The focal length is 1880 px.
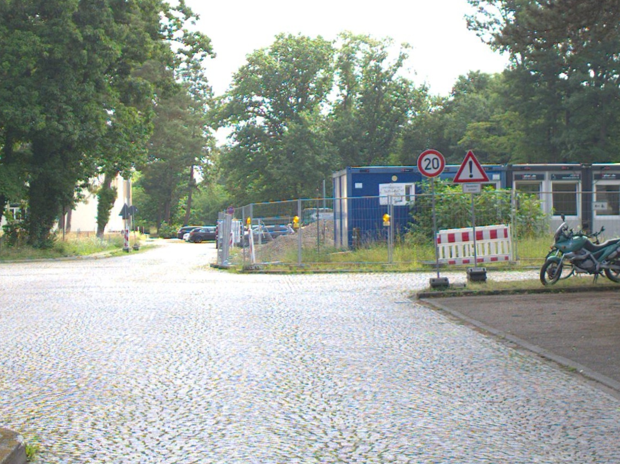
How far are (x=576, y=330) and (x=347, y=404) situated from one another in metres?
11.1

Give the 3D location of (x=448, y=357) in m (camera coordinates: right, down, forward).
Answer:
(1.62, 1.47, 22.27)

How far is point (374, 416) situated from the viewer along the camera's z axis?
612 inches

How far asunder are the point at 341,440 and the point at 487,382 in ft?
18.5

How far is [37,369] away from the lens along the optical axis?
18921 millimetres

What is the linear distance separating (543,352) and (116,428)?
1066 cm

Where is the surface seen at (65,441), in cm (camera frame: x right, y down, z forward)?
(-168, 144, 1292)

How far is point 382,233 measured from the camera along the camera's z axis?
57756mm

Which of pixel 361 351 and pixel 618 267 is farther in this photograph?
pixel 618 267

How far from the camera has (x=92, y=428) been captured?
1386 centimetres

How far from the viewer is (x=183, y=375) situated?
61.7ft

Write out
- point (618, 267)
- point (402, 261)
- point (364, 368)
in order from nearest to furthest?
point (364, 368)
point (618, 267)
point (402, 261)

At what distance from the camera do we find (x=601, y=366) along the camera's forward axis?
69.8 feet

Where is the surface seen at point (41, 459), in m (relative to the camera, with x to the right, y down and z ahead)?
(-1.66, 1.40, 11.59)

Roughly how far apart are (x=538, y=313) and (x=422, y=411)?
629 inches

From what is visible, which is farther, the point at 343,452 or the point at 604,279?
the point at 604,279

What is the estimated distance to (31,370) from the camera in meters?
18.9

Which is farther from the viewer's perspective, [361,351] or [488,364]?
[361,351]

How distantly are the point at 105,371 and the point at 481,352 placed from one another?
5.98 m

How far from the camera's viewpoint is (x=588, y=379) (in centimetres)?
2017

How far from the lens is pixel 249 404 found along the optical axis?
53.1 feet

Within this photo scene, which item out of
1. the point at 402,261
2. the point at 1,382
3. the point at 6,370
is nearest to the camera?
the point at 1,382

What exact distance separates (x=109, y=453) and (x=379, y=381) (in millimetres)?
6826
